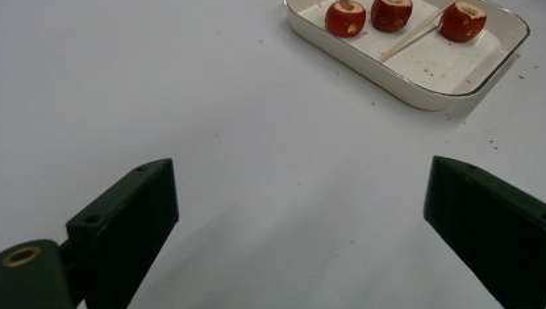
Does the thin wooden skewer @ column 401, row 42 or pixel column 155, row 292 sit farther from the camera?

The thin wooden skewer @ column 401, row 42.

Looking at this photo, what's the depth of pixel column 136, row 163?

139 mm.

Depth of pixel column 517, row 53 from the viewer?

229 mm.

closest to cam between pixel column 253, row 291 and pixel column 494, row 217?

Pixel column 494, row 217.

